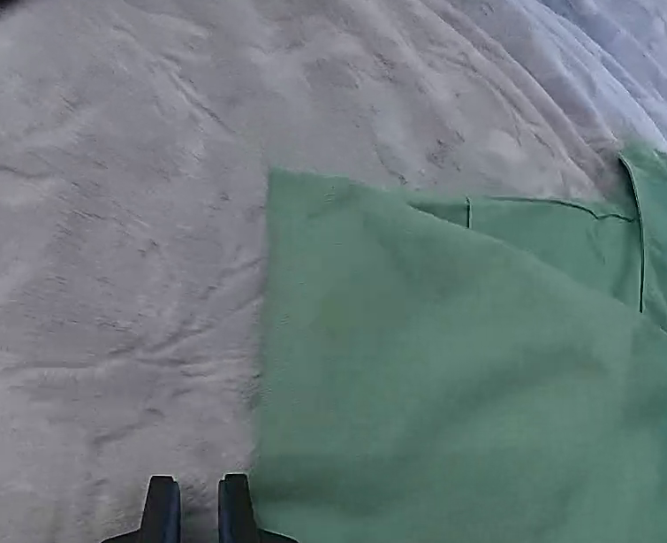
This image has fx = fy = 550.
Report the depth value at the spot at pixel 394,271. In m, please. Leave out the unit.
0.161
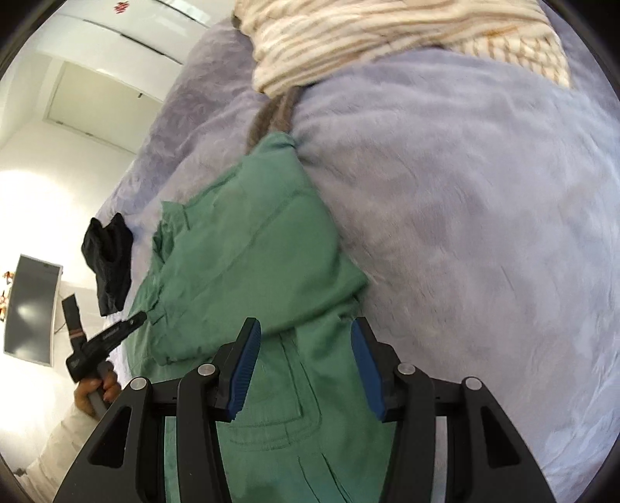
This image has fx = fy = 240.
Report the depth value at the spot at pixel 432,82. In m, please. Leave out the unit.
0.166
